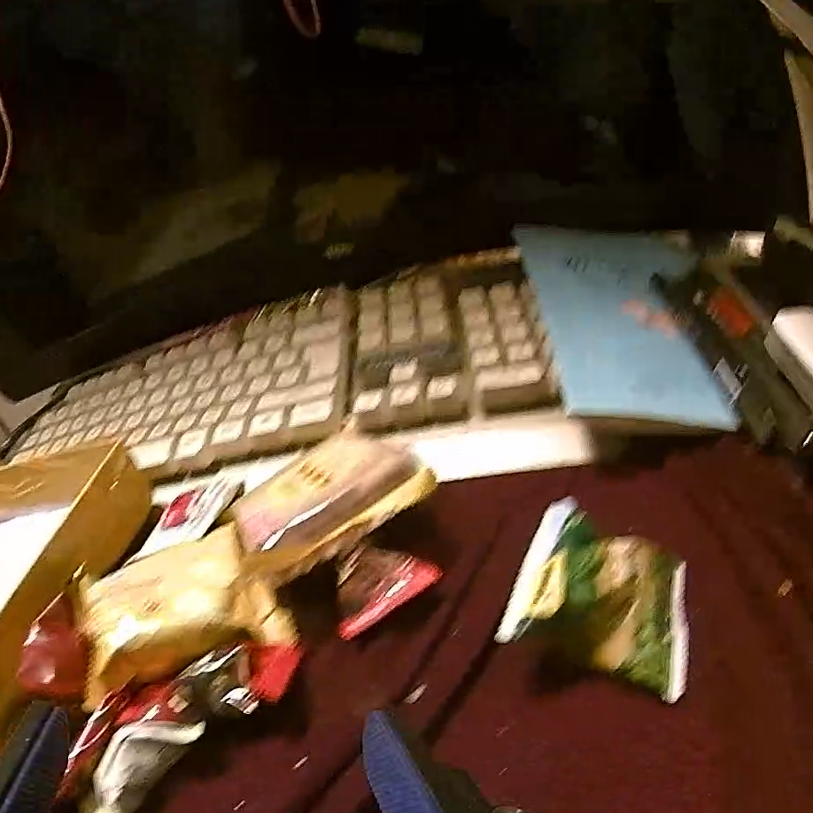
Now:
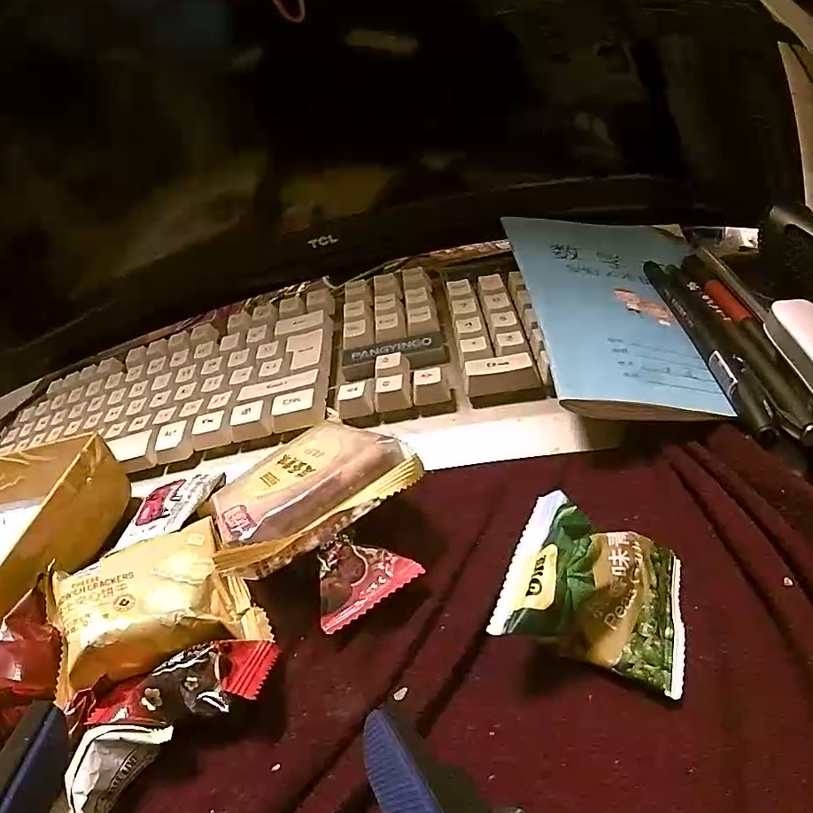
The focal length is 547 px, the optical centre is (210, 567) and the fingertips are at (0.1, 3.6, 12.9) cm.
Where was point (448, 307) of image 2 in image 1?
[461, 318]
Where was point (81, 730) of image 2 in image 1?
[112, 729]
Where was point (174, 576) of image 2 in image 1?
[200, 582]
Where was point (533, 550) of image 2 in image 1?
[542, 558]
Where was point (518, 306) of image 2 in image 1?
[529, 318]
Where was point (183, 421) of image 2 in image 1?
[204, 429]
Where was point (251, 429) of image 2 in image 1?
[271, 438]
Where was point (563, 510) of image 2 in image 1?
[571, 520]
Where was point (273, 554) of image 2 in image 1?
[295, 562]
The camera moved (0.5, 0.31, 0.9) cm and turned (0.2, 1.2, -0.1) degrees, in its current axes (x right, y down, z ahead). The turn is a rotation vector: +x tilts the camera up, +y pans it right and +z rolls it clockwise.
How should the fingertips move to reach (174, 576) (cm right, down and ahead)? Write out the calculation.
Match in image 1: (200, 582)
Lens distortion: small
Without the rotation = (200, 582) rotated by (-0.2, -1.2, 0.1) degrees = (189, 584)
Shift in x = 189 - 174 = 15 px
Pixels from centre = 189 - 210 = -21 px
Depth = (focal length * move right - pixels from centre * move ahead) / shift = (547 * 0.5 - (-21) * 0.9) / 15 = (273.5 - (-18.9)) / 15 = 292.4 / 15 = 19.5 cm
Right of the camera = (x - centre x) * depth / focal length = (174 - 210) * 19.5 / 547 = -1.3 cm
Down from the camera = (y - centre y) * depth / focal length = (576 - 567) * 19.5 / 547 = 0.3 cm
Offset = (right, down, depth) - fingertips = (-1.3, 0.3, 19.5) - (0.1, 3.6, 12.9) = (-1.4, -3.3, 6.6) cm
Between the fingers? no
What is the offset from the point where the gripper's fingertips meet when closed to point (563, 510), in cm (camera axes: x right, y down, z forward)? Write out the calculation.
Match in image 1: (571, 520)
Lens distortion: too large to triangulate
Depth by eye: about 13.2 cm
Right of the camera: about 10.1 cm
Down from the camera: about -1.6 cm
Offset = (right, down, depth) - fingertips = (10.1, -1.6, 13.2) - (0.1, 3.6, 12.9) = (10.0, -5.2, 0.3) cm
Between the fingers? no
